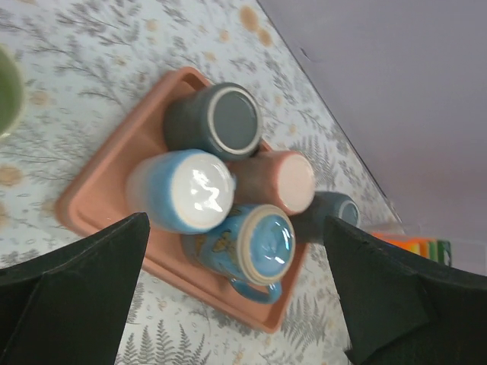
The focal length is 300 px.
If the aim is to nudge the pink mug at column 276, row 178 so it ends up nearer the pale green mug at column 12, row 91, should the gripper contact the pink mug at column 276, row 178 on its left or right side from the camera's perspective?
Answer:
Right.
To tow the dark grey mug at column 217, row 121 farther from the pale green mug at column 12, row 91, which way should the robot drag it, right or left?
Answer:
Right.
